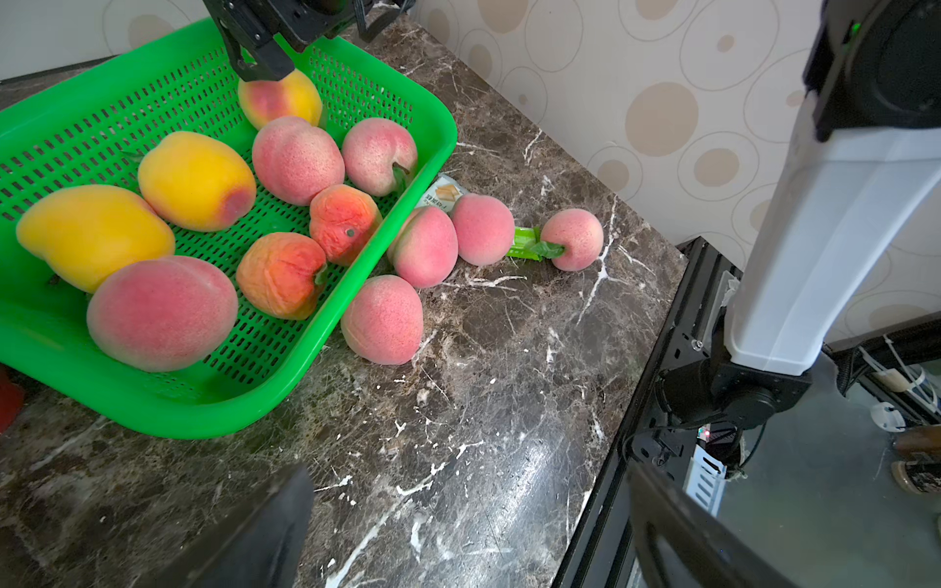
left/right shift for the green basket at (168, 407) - left by 0.17 m
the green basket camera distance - 0.19 m
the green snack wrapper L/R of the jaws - right
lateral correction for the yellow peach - left
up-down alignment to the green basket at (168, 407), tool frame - down by 0.05 m
